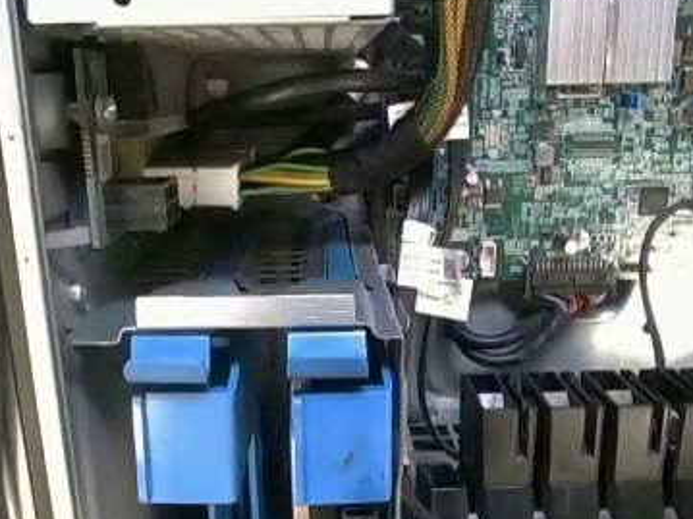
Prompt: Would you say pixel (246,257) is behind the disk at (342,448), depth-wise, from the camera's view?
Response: yes

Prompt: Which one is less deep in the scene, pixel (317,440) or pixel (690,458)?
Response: Pixel (317,440) is closest.

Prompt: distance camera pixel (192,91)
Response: I'd estimate 22 centimetres.

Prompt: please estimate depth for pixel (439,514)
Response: I'd say 23 centimetres.

